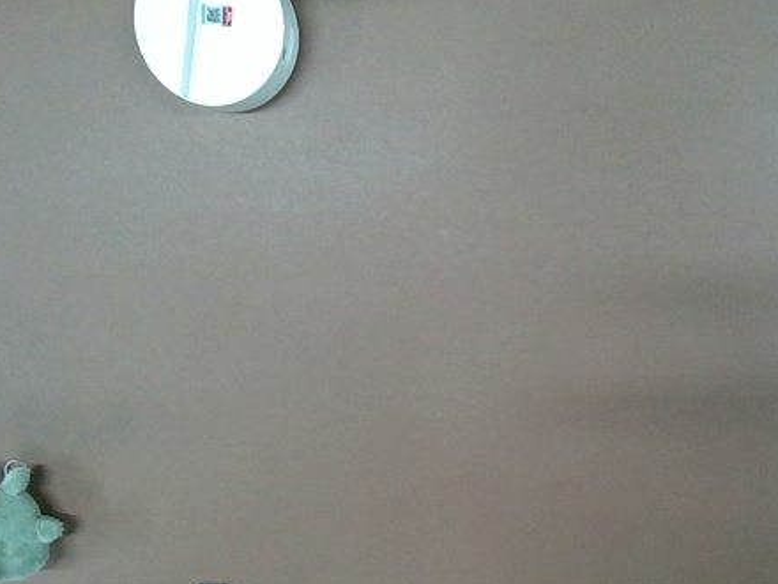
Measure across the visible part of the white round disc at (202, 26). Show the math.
Physical size: about 12.4 cm
Opposite edges: (134, 24), (298, 30)
Size in the image = sqrt((298 - 134)^2 + (30 - 24)^2) = 164 px
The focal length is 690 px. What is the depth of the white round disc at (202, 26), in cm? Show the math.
Distance = focal length * physical size / size in the image = 690 * 12.4 / 164 = 52.2 cm
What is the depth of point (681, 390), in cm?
59.8
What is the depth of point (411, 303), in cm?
59.2
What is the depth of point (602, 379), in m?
0.599
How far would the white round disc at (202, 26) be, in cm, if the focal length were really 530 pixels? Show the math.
Distance = focal length * physical size / size in the image = 530 * 12.4 / 164 = 40.1 cm
